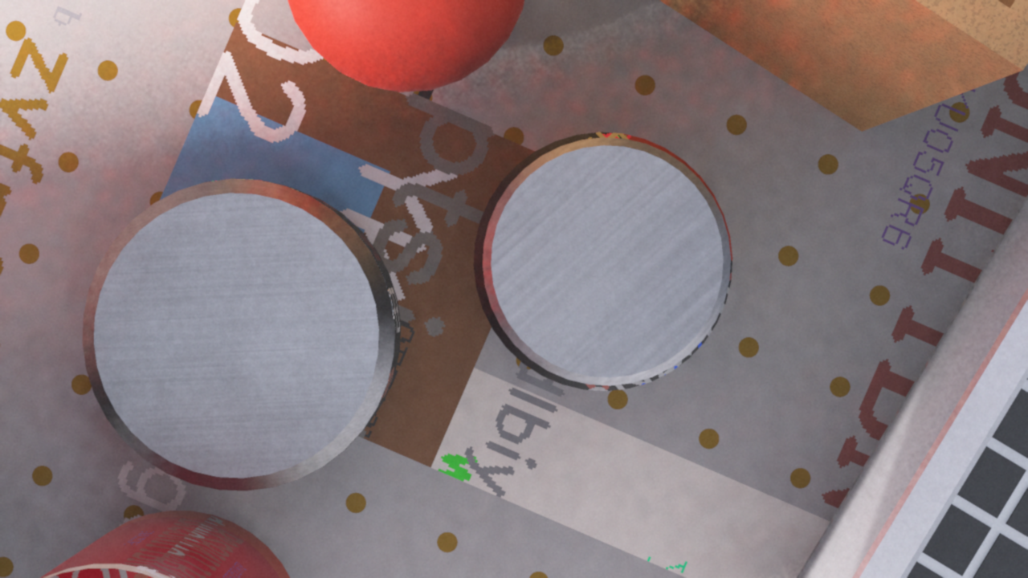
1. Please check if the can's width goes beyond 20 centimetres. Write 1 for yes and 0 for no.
0
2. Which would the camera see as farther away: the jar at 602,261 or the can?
The can.
